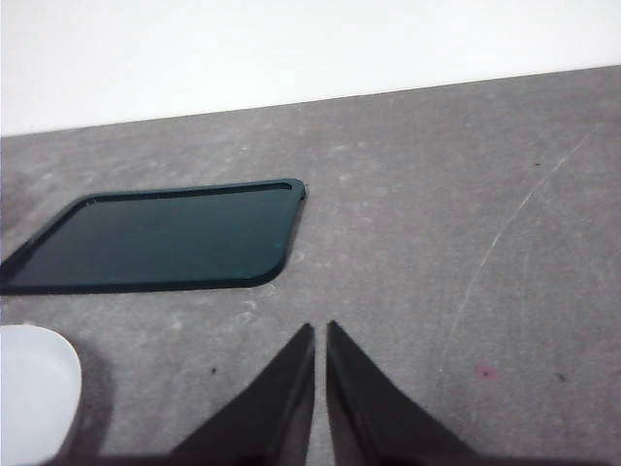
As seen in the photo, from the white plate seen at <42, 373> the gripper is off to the right.
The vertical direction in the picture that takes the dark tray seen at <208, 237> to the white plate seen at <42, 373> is down.
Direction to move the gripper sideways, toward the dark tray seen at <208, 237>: left.
